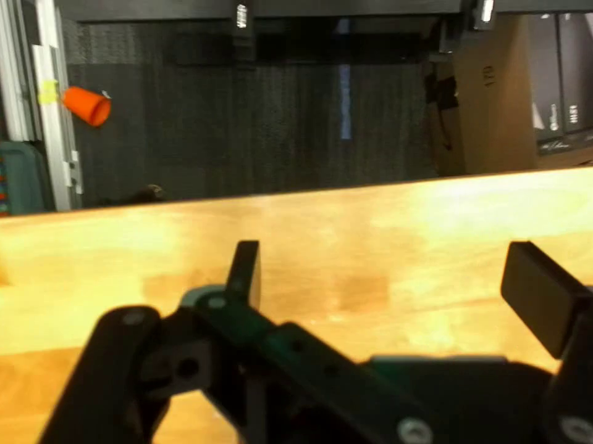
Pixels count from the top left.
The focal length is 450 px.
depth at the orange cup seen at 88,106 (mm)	1183
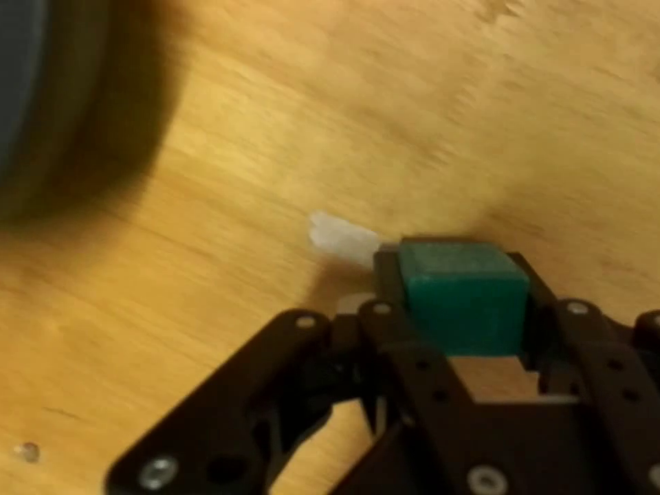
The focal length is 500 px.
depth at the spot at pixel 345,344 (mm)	119
